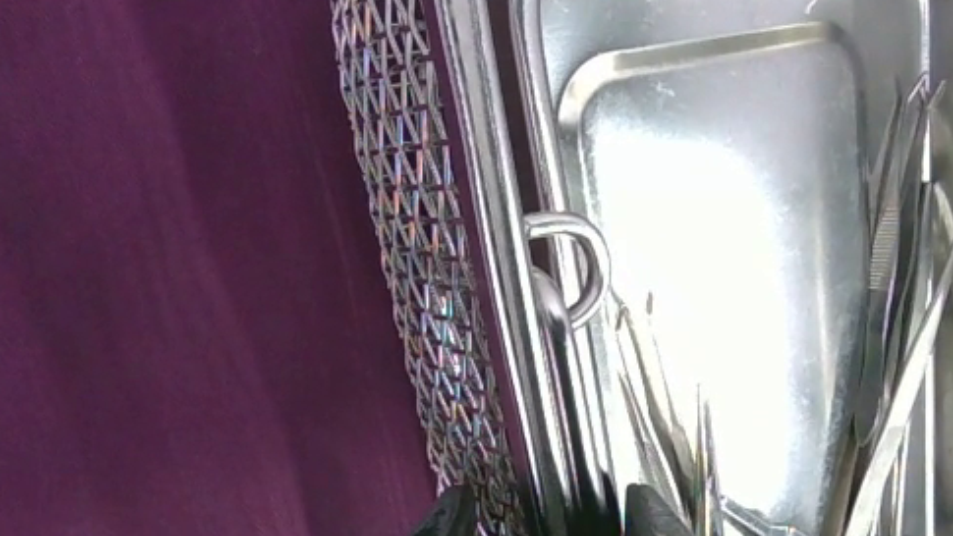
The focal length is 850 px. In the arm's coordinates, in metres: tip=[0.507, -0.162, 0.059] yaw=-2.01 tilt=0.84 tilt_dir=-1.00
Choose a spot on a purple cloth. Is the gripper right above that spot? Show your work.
Purple cloth: pixel (71, 452)
Where the gripper would land: (550, 503)
Offset right in the image ≈ -0.072 m
Offset up in the image ≈ 0.009 m
Image right, in the arm's axes = (cos(yaw), sin(yaw)) = (cos(-2.01), sin(-2.01)) = (-0.425, -0.905)
Image up, in the arm's axes = (-sin(yaw), cos(yaw)) = (0.905, -0.425)
Move = offset right * image right + offset up * image up = -0.072 * (-0.425, -0.905) + 0.009 * (0.905, -0.425) = (0.039, 0.061) m
New position = tip + move = (0.507, -0.162) + (0.039, 0.061) = (0.546, -0.101) m
Length of the move = sqrt(0.039^2 + 0.061^2) = 0.072 m
Lined up (within 0.02 m)? 0.072 >= 0.02, so no
